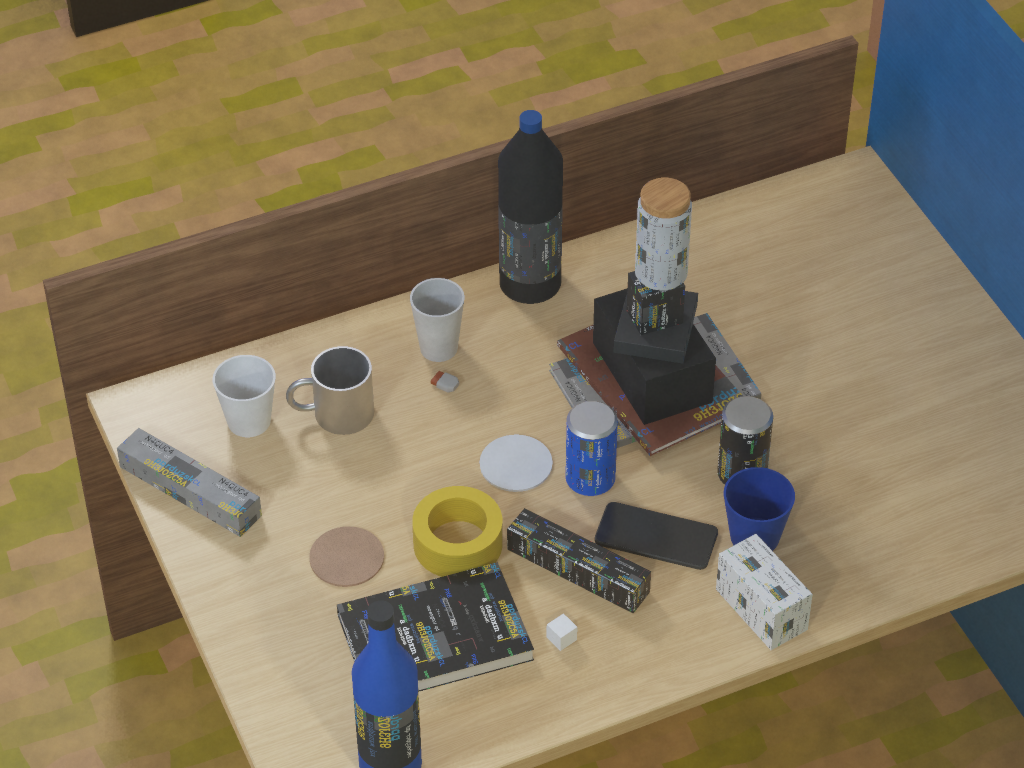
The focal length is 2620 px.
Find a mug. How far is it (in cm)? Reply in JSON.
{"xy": [339, 390], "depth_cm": 346.1}
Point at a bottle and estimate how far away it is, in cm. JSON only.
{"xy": [386, 697], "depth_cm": 300.7}
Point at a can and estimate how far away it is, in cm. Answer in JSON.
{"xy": [591, 448], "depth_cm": 337.6}
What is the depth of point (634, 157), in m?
3.853
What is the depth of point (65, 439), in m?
4.414
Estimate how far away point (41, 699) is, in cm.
405.5
